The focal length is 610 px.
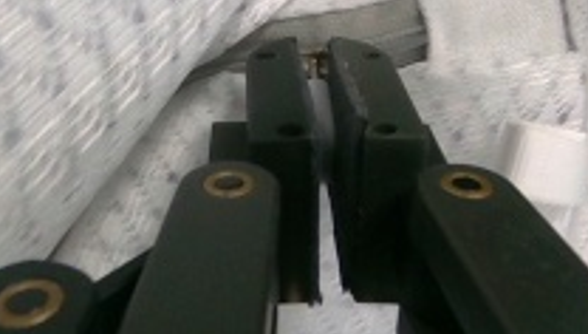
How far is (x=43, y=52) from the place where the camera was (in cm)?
9.7

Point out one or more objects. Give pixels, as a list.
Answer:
- grey zip band (351, 24)

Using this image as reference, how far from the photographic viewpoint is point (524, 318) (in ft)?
0.19

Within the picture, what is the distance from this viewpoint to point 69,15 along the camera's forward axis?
9.9 cm

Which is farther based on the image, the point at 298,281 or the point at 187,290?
the point at 298,281

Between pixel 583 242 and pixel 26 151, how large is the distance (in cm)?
13.5

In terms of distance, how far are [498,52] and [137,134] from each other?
8.6 centimetres

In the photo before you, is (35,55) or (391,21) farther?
(391,21)

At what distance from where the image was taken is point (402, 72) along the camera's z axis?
14.1 cm

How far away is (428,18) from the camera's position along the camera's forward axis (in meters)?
0.14

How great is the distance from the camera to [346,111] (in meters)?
0.09

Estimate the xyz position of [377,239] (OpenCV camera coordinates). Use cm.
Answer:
(1.2, 1.0, 8.7)

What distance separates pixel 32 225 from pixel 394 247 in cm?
5.7

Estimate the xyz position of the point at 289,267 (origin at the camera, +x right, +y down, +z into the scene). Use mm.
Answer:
(-1, 14, 89)

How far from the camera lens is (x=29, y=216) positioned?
98mm

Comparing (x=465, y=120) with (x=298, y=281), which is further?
(x=465, y=120)

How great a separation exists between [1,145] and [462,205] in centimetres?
6.9

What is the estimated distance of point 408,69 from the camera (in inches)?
5.56
